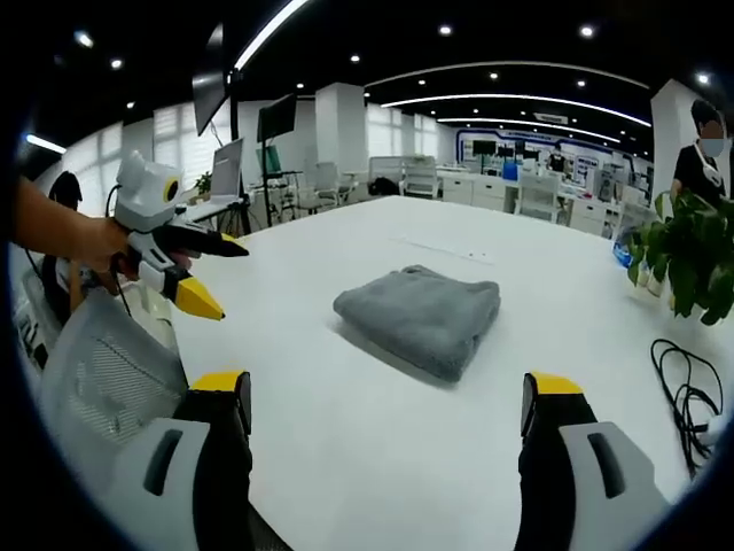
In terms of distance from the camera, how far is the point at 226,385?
7.9cm

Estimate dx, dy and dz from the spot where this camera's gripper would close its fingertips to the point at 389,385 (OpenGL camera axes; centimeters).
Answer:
(-0.1, -7.1, -11.7)

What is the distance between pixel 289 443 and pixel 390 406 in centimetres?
10.8

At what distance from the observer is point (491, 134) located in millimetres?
5592

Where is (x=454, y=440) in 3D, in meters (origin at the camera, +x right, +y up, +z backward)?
(0.069, -0.157, -0.176)

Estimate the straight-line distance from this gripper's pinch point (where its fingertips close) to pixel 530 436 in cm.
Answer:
8.1

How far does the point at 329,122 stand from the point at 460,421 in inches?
189.59

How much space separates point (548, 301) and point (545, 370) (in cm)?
17.7

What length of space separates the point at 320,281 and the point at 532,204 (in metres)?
2.547

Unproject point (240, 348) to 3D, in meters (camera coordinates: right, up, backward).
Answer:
(-0.197, -0.111, -0.291)

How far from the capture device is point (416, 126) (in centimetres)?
608.6

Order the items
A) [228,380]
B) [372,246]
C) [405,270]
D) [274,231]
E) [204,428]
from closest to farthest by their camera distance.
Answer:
[228,380] < [204,428] < [405,270] < [372,246] < [274,231]

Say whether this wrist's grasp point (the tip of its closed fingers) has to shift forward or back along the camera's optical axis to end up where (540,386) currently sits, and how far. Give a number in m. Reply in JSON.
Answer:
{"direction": "back", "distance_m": 0.050}

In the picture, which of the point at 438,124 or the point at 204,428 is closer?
the point at 204,428

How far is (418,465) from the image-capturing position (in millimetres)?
157

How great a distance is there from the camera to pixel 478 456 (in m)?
0.156

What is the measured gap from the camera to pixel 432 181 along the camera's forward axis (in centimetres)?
283.9

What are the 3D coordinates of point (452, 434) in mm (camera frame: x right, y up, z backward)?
(68, -154, -183)

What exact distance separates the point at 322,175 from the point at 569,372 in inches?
147.94

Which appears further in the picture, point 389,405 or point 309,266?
point 309,266

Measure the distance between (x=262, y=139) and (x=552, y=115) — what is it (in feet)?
21.154

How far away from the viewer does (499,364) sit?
0.838 feet

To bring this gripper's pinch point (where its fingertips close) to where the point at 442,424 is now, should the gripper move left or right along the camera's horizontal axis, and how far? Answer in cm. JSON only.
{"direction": "right", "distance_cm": 4.9}

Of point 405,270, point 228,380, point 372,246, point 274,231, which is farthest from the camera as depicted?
point 274,231

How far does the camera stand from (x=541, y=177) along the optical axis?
2.062m

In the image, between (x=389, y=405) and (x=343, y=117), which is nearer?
(x=389, y=405)

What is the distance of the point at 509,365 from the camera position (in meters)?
0.251
